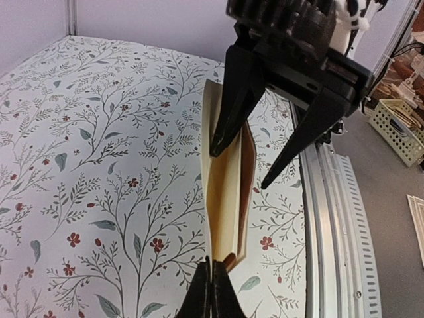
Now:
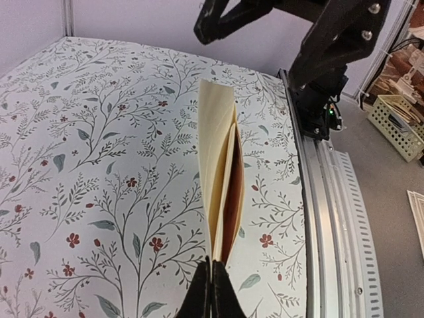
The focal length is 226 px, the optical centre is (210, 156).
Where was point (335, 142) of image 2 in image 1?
[336, 146]
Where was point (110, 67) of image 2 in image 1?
[113, 67]
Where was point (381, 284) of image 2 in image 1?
[380, 288]
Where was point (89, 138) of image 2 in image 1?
[91, 138]
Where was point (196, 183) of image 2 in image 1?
[197, 184]
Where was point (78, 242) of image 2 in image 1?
[79, 241]
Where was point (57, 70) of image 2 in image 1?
[60, 69]
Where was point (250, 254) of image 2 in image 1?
[251, 256]
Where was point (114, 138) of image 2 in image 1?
[116, 138]
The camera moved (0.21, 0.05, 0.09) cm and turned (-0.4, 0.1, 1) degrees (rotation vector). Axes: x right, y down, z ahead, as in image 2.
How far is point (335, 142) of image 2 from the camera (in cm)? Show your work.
Same point in image 1: (336, 146)
Lens distortion: too large to triangulate
Estimated depth ≈ 43.4 cm
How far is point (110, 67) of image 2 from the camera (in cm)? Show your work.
Same point in image 1: (113, 67)
Lens distortion: too large to triangulate
Estimated depth ≈ 46.0 cm
